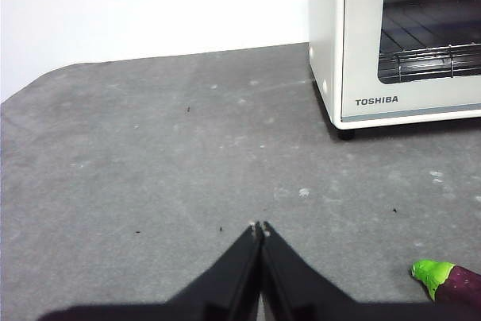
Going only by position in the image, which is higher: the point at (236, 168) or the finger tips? In the image, the point at (236, 168) appears higher than the finger tips.
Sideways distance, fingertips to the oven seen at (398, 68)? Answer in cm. Best guess: 12.8 centimetres to the right.
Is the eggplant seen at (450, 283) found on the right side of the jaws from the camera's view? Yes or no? Yes
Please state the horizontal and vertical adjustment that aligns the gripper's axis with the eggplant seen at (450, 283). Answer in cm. Shift 11.2 centimetres to the right and 7.2 centimetres down.
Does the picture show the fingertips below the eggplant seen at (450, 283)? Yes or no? No.
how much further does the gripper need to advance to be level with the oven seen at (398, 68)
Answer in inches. About 9.6 inches.
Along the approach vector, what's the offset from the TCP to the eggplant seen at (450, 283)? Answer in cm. Estimated 7.1 centimetres.
